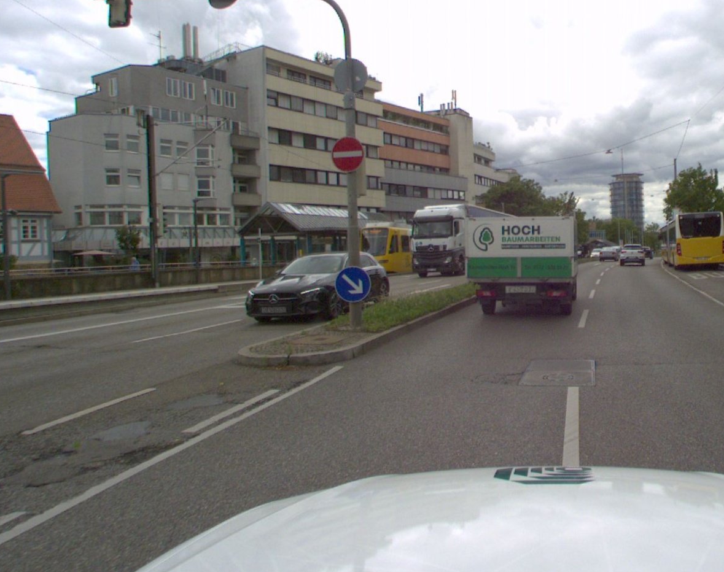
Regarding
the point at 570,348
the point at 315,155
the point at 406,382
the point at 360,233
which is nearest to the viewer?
the point at 406,382

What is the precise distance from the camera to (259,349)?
8816 mm

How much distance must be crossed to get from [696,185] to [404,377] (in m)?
45.8

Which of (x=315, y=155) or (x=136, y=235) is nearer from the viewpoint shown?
(x=136, y=235)

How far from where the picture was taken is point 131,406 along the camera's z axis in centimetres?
689

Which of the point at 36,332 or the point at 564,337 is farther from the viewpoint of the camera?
the point at 36,332

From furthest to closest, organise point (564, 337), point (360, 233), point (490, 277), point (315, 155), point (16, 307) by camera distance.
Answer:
point (315, 155) > point (360, 233) > point (16, 307) > point (490, 277) > point (564, 337)

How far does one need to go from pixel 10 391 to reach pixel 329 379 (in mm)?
3511

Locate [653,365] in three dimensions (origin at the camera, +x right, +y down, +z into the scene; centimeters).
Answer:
(360, 102, 683)

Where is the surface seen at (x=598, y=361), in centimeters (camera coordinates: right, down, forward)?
(310, 102, 743)

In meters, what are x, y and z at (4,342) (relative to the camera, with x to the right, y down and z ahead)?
(-6.08, 0.93, 13.22)

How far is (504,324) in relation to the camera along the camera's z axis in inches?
436

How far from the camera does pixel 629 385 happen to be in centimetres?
597

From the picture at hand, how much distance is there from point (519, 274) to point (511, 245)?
56 cm

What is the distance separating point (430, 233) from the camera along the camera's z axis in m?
32.2

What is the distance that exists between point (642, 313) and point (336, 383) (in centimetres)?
769

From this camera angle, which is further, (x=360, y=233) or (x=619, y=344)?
(x=360, y=233)

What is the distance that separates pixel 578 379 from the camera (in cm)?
635

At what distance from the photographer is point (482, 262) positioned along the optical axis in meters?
11.2

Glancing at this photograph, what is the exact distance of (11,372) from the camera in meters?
9.65

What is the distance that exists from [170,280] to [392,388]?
2557 centimetres

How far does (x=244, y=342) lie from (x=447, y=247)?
22.4 meters

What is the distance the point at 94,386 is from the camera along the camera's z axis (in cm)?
806
